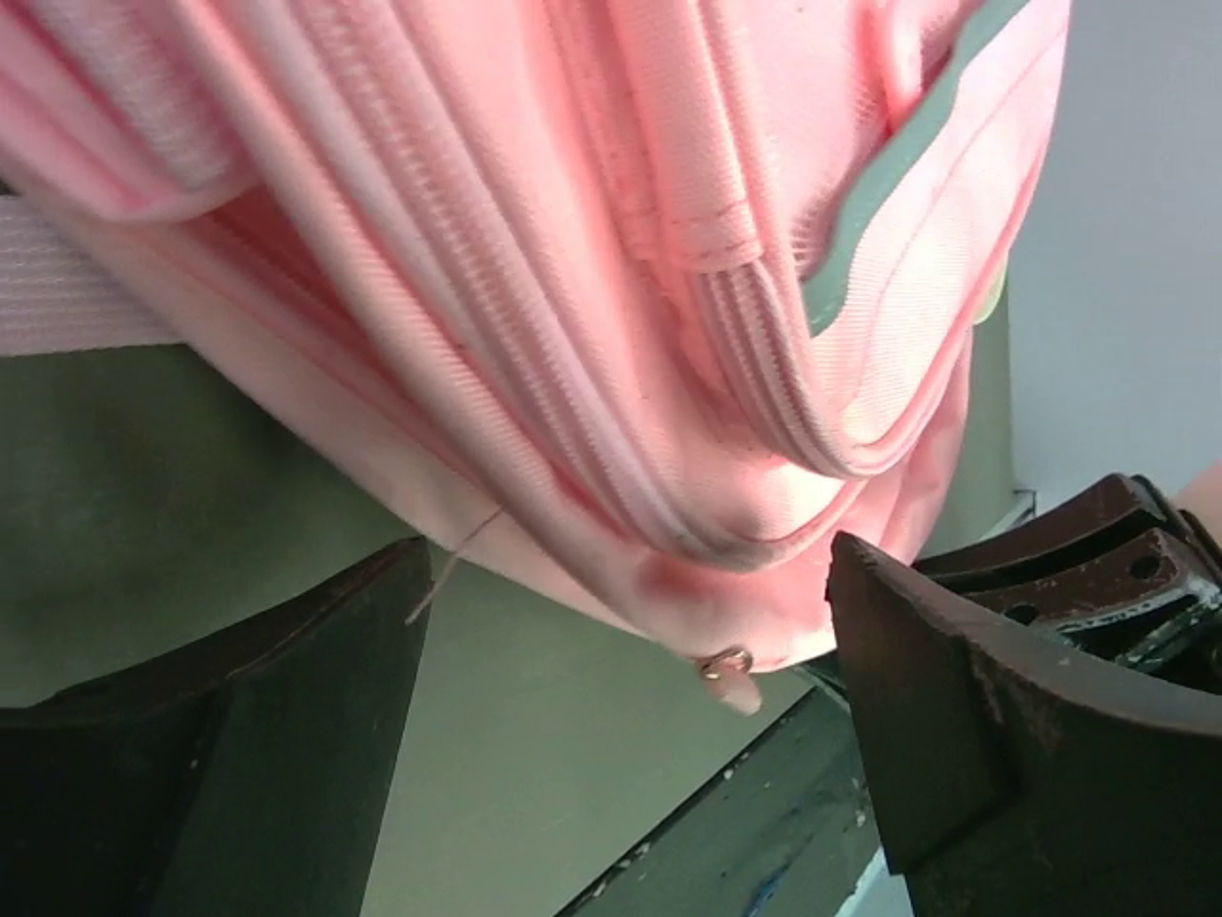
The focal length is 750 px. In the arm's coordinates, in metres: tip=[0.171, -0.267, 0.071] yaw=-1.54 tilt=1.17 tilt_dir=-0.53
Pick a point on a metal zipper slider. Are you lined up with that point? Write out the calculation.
Metal zipper slider: pixel (728, 679)
Spot straight below the gripper: (625, 555)
Error right in the picture ≈ 0.018 m
Error up in the picture ≈ -0.026 m
Picture right, in the arm's axes = (cos(yaw), sin(yaw)) = (cos(-1.54), sin(-1.54)) = (0.031, -1.000)
Picture up, in the arm's axes = (-sin(yaw), cos(yaw)) = (1.000, 0.031)
Move = error right * picture right + error up * picture up = 0.018 * (0.031, -1.000) + (-0.026) * (1.000, 0.031) = (-0.025, -0.019) m
Goal = tip + move = (0.171, -0.267) + (-0.025, -0.019) = (0.146, -0.286) m
Length of the move = sqrt((-0.025)^2 + (-0.019)^2) = 0.031 m
Lined up (within 0.02 m)? 0.031 >= 0.02, so no
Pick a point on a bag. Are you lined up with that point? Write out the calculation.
Bag: pixel (617, 281)
Spot straight below the gripper: (625, 555)
Error right in the picture ≈ -0.034 m
Error up in the picture ≈ 0.044 m
Picture right, in the arm's axes = (cos(yaw), sin(yaw)) = (cos(-1.54), sin(-1.54)) = (0.031, -1.000)
Picture up, in the arm's axes = (-sin(yaw), cos(yaw)) = (1.000, 0.031)
Move = error right * picture right + error up * picture up = -0.034 * (0.031, -1.000) + 0.044 * (1.000, 0.031) = (0.043, 0.035) m
Goal = tip + move = (0.171, -0.267) + (0.043, 0.035) = (0.214, -0.232) m
Length of the move = sqrt(0.043^2 + 0.035^2) = 0.055 m
Lined up (within 0.02 m)? 0.055 >= 0.02, so no
